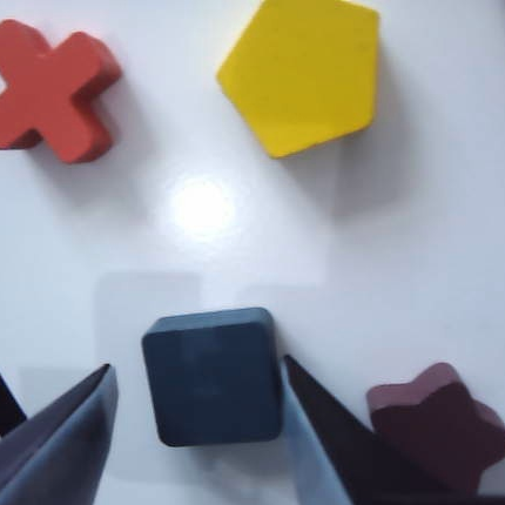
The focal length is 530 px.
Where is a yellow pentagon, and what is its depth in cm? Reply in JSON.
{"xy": [296, 75], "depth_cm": 11.9}
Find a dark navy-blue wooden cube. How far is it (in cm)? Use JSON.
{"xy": [210, 361], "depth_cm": 13.1}
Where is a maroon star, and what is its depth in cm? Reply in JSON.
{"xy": [429, 417], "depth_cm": 13.3}
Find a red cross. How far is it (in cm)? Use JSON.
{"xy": [53, 82], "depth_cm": 12.6}
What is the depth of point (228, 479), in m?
0.159
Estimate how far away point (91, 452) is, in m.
0.099
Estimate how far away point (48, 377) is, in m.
0.162
